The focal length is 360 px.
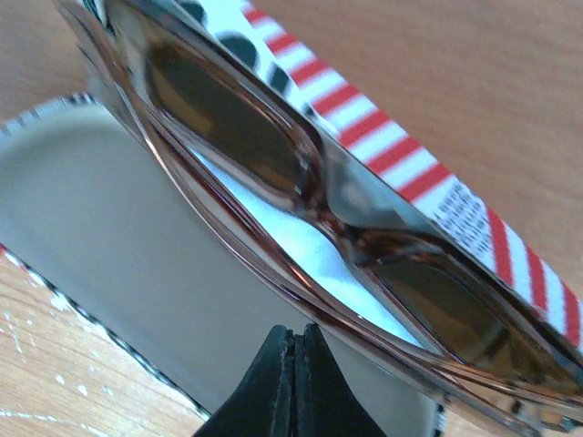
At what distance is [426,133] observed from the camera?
113 mm

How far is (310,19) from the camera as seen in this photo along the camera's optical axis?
112 millimetres

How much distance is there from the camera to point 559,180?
10.9cm

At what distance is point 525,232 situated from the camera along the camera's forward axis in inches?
4.49

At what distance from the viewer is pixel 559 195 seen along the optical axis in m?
0.110

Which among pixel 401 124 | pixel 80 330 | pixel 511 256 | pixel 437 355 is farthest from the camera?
pixel 80 330

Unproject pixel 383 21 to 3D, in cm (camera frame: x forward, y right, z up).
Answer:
(10.8, 2.8, 6.0)

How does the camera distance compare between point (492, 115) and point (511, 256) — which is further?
point (492, 115)

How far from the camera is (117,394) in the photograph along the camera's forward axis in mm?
164

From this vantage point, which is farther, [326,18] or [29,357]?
[29,357]

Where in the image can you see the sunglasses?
(310, 182)

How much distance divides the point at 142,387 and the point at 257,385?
0.125m

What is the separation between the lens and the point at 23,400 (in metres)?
0.177

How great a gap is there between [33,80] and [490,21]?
0.160 meters

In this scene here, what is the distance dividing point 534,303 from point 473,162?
0.059 metres

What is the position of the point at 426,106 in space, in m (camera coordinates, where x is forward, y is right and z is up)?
(0.111, 0.042, 0.035)

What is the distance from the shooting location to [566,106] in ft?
0.341
